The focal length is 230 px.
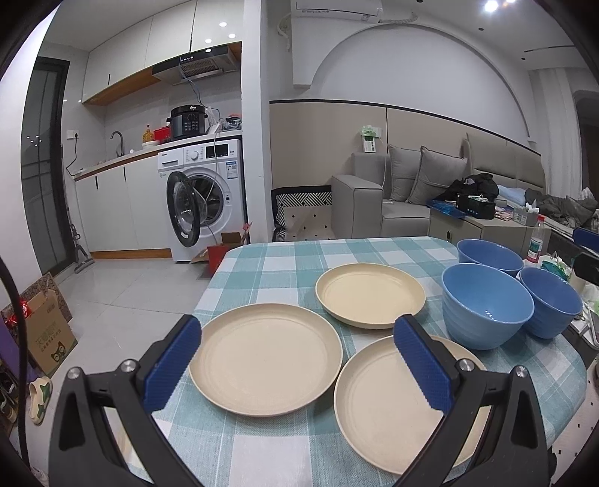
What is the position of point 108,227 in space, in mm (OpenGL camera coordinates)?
(-1751, 198, -1575)

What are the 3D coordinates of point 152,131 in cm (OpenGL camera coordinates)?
(-143.9, 115.7, -172.1)

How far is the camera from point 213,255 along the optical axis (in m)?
1.268

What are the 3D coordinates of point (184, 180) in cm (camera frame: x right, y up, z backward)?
(-62.1, 37.0, -110.6)

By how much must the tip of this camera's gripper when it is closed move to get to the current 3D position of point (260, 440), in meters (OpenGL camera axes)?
(-0.038, -0.159, -0.039)

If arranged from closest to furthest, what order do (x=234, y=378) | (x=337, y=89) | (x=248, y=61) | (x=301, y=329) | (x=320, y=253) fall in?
(x=234, y=378)
(x=301, y=329)
(x=320, y=253)
(x=248, y=61)
(x=337, y=89)

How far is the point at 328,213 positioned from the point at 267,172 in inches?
28.16

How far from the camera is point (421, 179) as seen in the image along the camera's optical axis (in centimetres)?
147.8

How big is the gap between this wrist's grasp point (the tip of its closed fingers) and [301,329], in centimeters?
21.1

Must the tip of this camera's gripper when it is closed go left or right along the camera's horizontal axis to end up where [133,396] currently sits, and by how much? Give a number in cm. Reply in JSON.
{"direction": "left", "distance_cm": 5.0}

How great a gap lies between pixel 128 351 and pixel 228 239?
95.9 cm

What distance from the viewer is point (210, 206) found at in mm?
1456

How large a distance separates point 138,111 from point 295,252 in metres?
2.428

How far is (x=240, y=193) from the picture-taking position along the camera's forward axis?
144.3 centimetres

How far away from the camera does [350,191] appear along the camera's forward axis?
4.266 ft

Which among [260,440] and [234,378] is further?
[234,378]

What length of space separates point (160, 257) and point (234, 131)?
1.186 metres

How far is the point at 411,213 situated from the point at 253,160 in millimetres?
1078

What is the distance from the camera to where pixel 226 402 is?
20.5cm

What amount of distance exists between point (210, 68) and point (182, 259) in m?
1.678

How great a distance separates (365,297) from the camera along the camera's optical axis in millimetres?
409

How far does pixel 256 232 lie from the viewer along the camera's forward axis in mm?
1574

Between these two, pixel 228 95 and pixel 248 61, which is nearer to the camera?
pixel 248 61

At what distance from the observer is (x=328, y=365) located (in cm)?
25.5

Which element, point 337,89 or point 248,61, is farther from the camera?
point 337,89

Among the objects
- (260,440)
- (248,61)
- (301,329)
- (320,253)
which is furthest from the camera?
(248,61)

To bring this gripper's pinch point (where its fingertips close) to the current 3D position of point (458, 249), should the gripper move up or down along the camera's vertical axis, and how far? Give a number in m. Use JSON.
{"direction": "up", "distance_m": 0.033}
